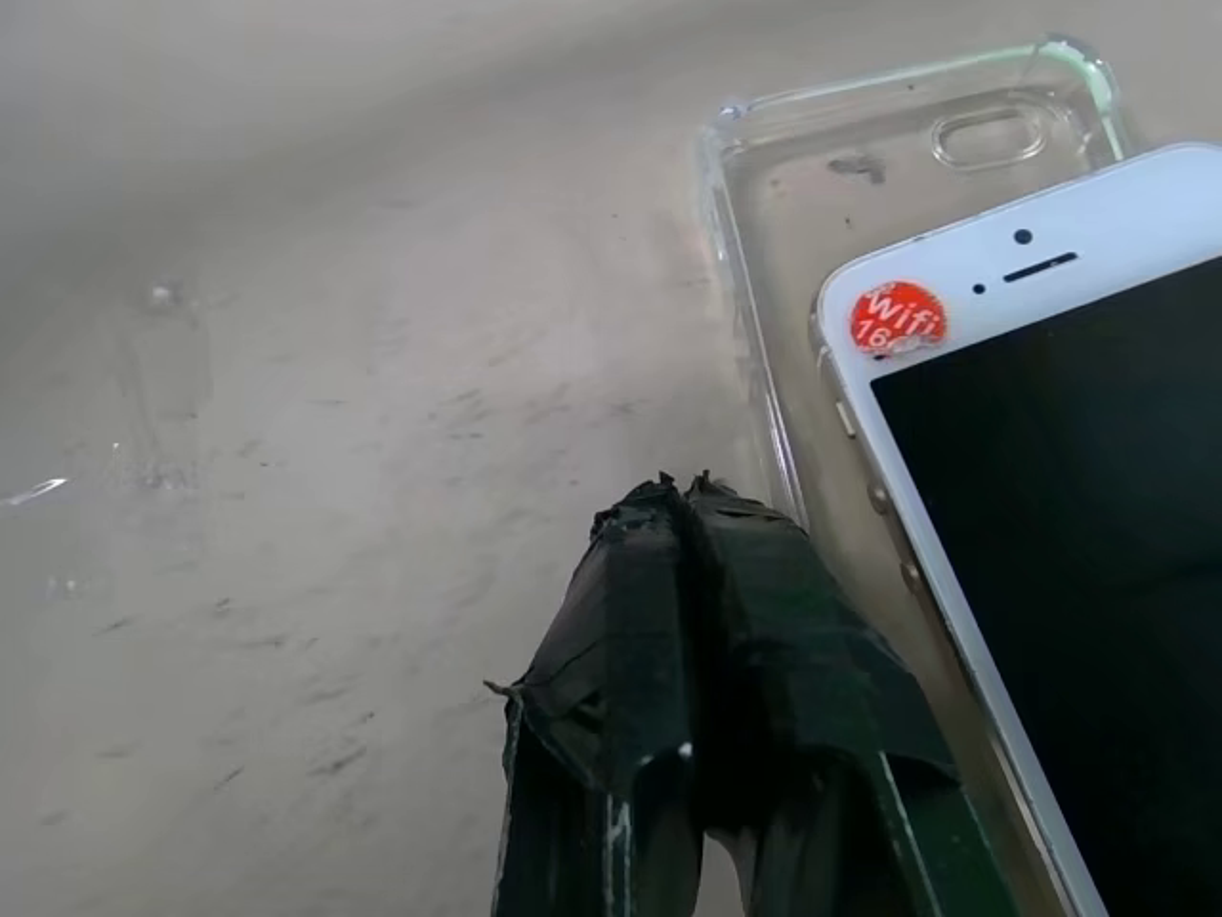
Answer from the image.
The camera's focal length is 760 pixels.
So how far away from us is the white smartphone at 1024,352 in this picture?
A. 2.5 in
B. 3.9 in
C. 6.0 in
D. 9.3 in
B. 3.9 in
Please work out how wide the round red sticker at 898,316 is.
0.5 in
Give me the depth of the round red sticker at 898,316.
A. 4.0 in
B. 8.8 in
C. 1.9 in
A. 4.0 in
Let me check the distance from the white smartphone at 1024,352 to the round red sticker at 898,316.
0.7 in
